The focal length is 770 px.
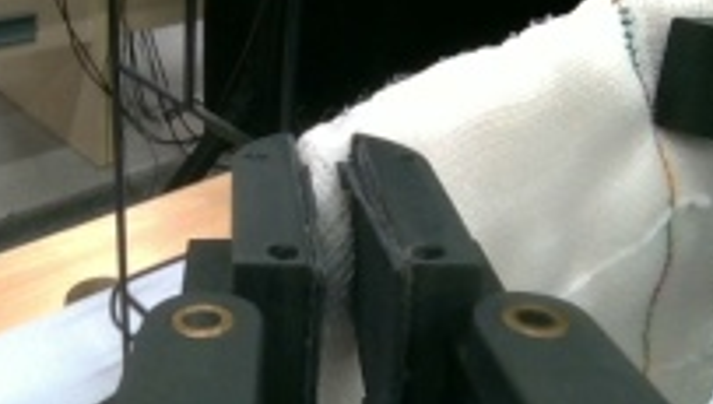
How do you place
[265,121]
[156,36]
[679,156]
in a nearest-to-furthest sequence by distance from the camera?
[679,156] < [265,121] < [156,36]

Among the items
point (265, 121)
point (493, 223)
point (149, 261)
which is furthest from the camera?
point (265, 121)

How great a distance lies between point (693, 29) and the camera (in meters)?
0.16

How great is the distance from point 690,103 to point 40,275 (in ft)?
1.48

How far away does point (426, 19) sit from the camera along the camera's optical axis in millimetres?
1424

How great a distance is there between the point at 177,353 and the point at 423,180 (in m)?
0.04

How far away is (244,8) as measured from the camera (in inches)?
57.94

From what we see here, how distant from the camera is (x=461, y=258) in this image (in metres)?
0.08

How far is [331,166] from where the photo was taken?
10.6 cm

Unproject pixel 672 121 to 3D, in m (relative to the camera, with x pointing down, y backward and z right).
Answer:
(-0.016, -0.162, 0.062)

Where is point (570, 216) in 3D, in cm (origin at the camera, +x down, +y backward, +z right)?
(0.2, -15.5, 4.1)

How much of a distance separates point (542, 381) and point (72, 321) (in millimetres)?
425

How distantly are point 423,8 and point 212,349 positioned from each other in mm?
1414

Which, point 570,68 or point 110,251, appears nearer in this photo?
point 570,68

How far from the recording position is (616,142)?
15.7cm

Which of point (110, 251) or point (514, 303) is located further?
point (110, 251)

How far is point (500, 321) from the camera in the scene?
0.08 meters

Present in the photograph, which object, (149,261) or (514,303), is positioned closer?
(514,303)

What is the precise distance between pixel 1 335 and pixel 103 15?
1.28 meters

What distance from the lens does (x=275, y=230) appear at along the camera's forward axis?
3.37 inches

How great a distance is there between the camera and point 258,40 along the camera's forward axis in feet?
4.84

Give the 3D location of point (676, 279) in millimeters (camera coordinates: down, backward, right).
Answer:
(16, -178, 68)

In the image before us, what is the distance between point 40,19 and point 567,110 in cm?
152.2
